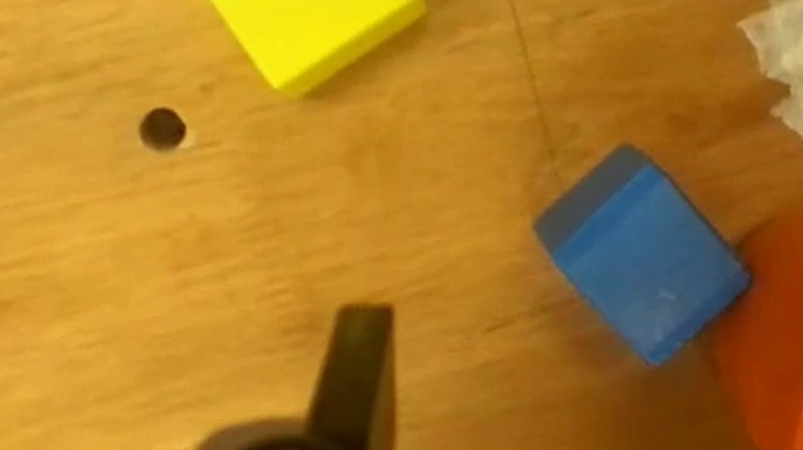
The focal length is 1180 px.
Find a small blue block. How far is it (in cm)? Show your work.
Pixel: (640, 253)
Opposite edges: (578, 183), (704, 326)
Apparent size = √((704 - 578)² + (326 - 183)²) = 191 px
True size ≈ 3.9 cm
Distance from the camera = focal length × true size / apparent size = 1180 × 3.9 / 191 = 24.1 cm
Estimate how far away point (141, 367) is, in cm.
26.3
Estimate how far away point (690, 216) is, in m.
0.236
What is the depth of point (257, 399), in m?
0.267
